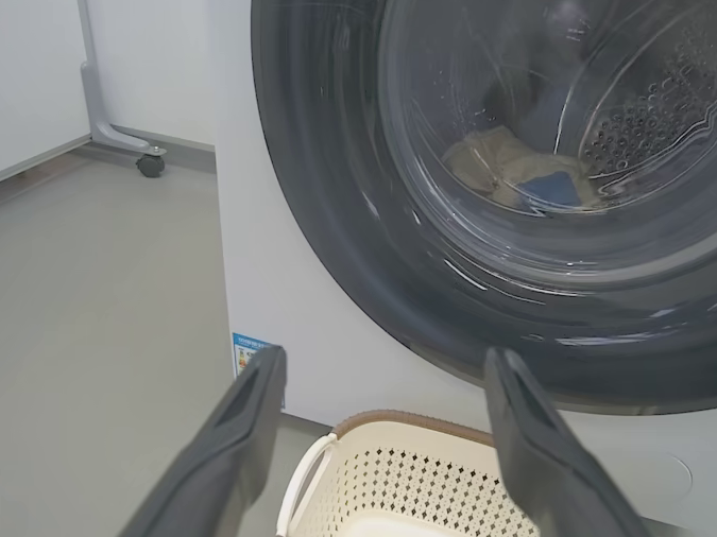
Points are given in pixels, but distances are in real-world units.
Point (706, 373) is how far from point (510, 295)?
Answer:
Approximately 16.2 cm.
What is the depth value of point (510, 295)?
Answer:
Approximately 43.0 cm.
Okay, point (95, 429) versus point (90, 83): which one's closer to the camera?
Answer:
Point (95, 429).
From point (396, 62), how far is point (90, 83)?
Answer:
Approximately 109.0 cm.
Please report the distance between the lens and point (396, 62).
Answer:
Approximately 40.9 cm.
Tell me how far it is between point (496, 304) and point (485, 281).
Answer:
Approximately 2.1 cm.
